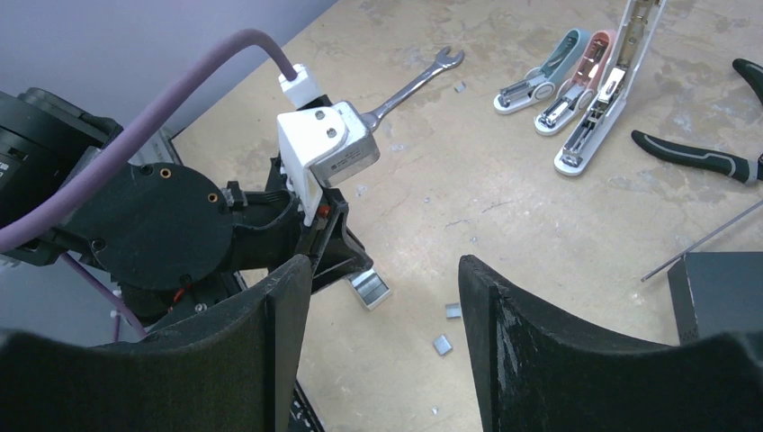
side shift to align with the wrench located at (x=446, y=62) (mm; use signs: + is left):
-77
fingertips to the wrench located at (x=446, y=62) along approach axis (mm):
399
